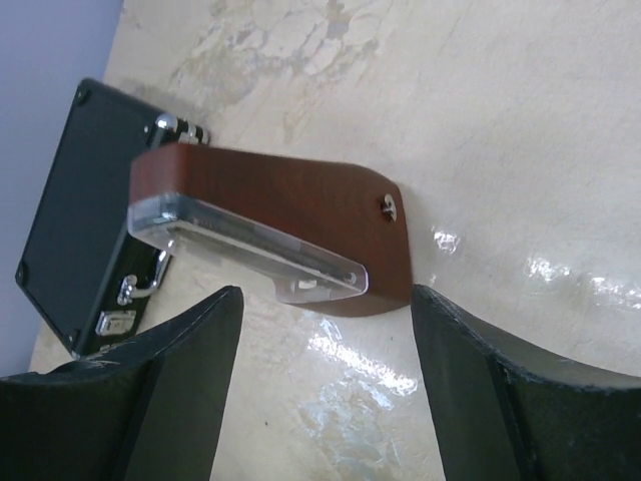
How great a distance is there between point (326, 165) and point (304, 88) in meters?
0.180

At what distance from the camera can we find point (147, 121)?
40.8 cm

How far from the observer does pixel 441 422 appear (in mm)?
113

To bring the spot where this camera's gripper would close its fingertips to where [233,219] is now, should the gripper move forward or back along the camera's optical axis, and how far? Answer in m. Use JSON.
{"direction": "forward", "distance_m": 0.031}

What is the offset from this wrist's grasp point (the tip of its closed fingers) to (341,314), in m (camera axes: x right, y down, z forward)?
(0.012, 0.037, 0.169)

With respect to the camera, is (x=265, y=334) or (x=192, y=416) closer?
(x=192, y=416)

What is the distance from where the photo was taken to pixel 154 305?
1.540 ft

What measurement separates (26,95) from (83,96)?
141 millimetres

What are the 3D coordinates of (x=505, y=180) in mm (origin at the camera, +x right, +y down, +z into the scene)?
(128, -48, 284)

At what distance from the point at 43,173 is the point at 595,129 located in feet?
2.260

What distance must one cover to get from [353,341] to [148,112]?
314mm

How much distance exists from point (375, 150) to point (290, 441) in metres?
0.269

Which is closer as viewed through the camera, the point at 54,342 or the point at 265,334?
the point at 265,334

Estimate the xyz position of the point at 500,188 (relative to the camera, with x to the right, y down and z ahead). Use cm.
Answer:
(12.5, -4.2, 28.5)

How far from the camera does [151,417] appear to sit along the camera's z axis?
76 mm

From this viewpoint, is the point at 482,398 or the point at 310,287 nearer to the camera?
the point at 482,398

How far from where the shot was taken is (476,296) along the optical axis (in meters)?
0.287

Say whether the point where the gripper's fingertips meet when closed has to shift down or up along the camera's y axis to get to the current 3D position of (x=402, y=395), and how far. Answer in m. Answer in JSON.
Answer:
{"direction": "down", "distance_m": 0.098}

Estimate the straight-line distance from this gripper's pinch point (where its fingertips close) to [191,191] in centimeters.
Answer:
7.1

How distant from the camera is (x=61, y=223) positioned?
481 mm

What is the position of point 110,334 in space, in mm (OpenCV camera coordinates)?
(-247, 99, 442)

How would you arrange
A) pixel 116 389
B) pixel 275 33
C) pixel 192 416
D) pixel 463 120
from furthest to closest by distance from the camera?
pixel 275 33 → pixel 463 120 → pixel 192 416 → pixel 116 389

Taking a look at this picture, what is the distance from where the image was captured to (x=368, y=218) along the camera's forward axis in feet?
0.881

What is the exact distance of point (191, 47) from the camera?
1.586 feet

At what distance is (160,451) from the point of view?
0.263ft

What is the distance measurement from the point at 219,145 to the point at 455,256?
11.24 inches

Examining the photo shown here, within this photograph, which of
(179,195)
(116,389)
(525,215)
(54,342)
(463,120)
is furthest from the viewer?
(54,342)
